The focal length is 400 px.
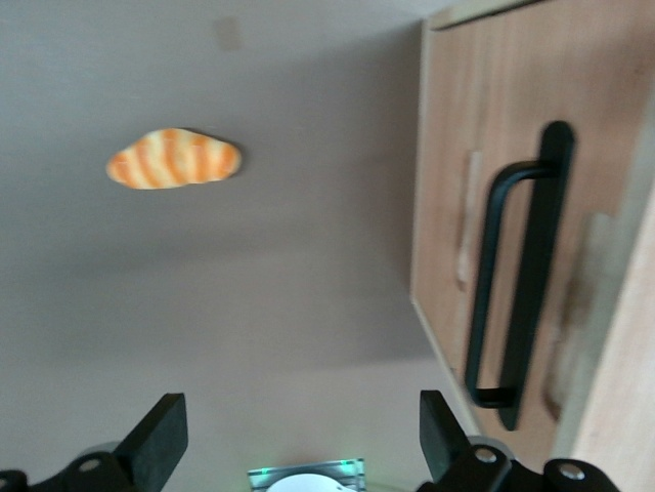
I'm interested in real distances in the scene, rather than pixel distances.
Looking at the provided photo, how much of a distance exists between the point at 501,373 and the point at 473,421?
2.56 inches

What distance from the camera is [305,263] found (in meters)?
0.514

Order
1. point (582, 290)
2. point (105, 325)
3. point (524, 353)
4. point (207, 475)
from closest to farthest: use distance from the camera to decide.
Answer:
point (582, 290) < point (524, 353) < point (105, 325) < point (207, 475)

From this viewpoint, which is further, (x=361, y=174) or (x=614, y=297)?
(x=361, y=174)

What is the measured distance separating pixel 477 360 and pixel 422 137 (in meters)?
0.272

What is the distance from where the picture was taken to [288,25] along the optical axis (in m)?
0.403

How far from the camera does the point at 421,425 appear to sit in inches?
5.80

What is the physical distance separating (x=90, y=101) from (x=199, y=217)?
0.165 m

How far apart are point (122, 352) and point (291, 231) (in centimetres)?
30.2

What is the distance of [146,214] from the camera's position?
1.562 feet

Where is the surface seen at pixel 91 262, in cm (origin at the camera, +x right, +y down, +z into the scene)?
(-30.2, 1.4, 49.8)

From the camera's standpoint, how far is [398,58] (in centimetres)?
42.1

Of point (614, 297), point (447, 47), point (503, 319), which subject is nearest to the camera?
point (614, 297)

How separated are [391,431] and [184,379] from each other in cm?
33.7

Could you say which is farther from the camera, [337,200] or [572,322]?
[337,200]

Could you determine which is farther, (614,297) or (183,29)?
(183,29)

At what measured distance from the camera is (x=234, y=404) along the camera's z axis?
0.605m

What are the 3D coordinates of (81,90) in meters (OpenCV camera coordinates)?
(-0.264, -0.171, 0.417)

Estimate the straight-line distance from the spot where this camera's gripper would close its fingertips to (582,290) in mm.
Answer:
143

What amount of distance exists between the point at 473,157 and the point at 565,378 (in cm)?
17.5

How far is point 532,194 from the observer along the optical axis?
0.735ft

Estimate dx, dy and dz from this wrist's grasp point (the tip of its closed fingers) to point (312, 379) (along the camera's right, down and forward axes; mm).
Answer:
(-15, 138, 429)

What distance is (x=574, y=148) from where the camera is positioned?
0.632 ft

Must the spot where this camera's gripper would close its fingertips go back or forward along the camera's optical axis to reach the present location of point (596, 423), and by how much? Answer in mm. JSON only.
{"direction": "forward", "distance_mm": 32}

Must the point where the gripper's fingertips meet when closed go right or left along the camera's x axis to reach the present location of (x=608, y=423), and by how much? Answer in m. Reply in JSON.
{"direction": "right", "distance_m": 0.150}

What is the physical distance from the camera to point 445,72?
364 millimetres

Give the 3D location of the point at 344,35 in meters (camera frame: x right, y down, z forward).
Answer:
(0.014, -0.224, 0.409)
